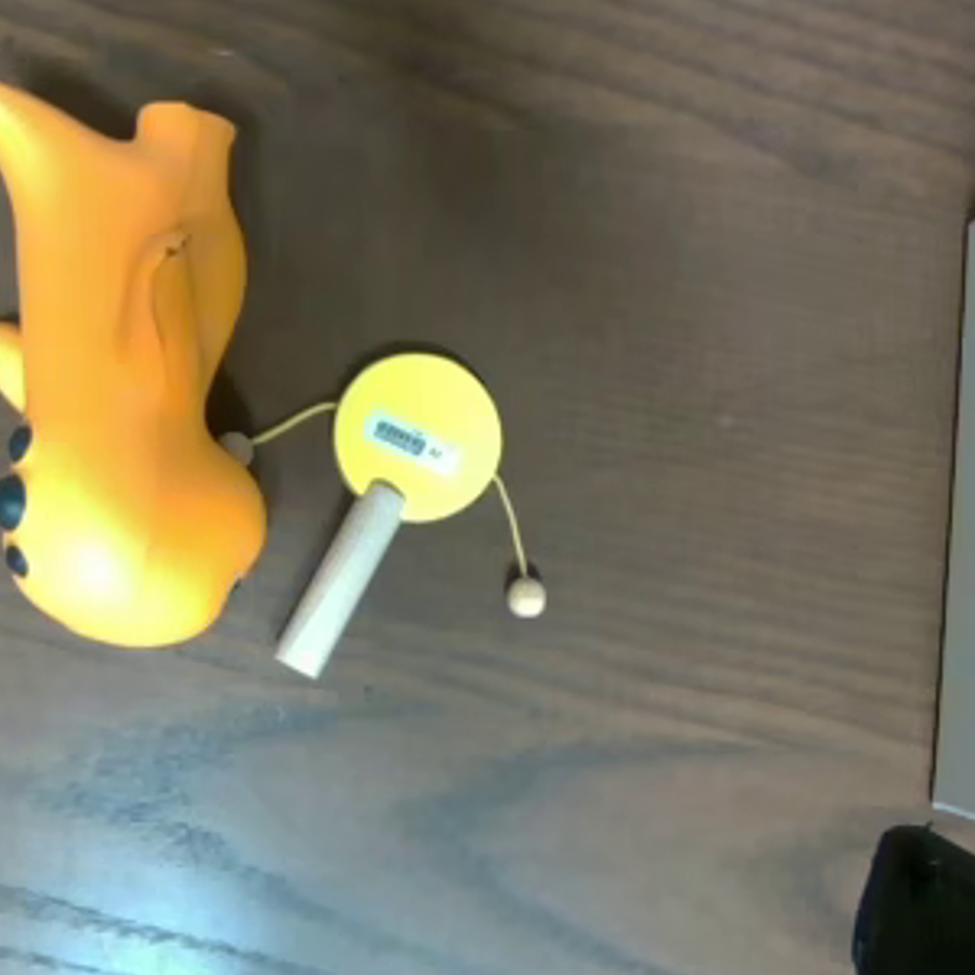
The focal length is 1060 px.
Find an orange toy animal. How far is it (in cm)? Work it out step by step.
Pixel: (125, 502)
Opposite edges: (89, 130), (141, 645)
Span in the image = √((141 − 89)² + (645 − 130)²) = 518 px
Physical span ≈ 13.0 cm
Depth = focal length × physical span / span in the image = 1060 × 13.0 / 518 = 26.6 cm
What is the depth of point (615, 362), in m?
0.328
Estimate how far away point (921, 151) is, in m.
0.339
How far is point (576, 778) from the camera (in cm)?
31.9
